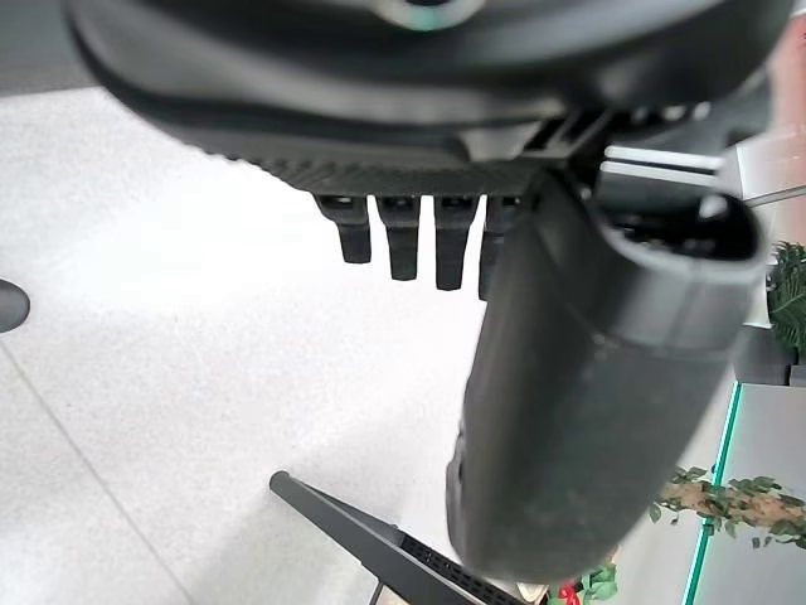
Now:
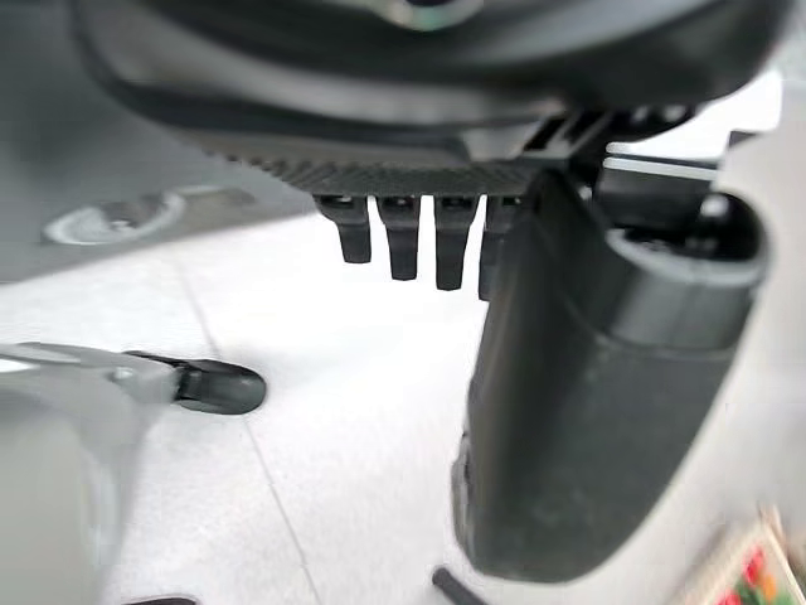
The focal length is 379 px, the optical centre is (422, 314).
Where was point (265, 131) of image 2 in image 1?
on the gripper
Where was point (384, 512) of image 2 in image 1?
[203, 431]
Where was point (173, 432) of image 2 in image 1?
out of view
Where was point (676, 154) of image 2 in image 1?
moved
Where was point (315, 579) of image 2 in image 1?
[120, 507]
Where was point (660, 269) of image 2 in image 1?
on the gripper
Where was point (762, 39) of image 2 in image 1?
on the gripper
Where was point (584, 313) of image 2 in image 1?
on the gripper
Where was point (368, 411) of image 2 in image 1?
[172, 328]
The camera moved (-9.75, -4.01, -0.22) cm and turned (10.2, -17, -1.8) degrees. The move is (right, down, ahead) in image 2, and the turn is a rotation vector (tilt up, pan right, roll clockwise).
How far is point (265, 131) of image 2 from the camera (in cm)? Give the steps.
Match in image 1: it moves with the camera, so can't triangulate
Estimated depth ≈ 6.1 cm
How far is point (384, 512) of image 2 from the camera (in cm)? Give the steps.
Match in image 1: (203, 431)
Lens distortion: small
Corrected for the turn = (203, 431) rotated by (-10.2, 17, 1.8) degrees = (321, 486)
Parallax in x = 321 - 384 = -63 px
Pixels from centre = 321 - 422 = -101 px
Depth = (focal length × move right - pixels from centre × move ahead) / parallax = (379 × (-9.75) - (-101) × (-0.22)) / (-63) = (-3695.25 - 22.22) / (-63) = -3717.47 / (-63) = 59.0 cm
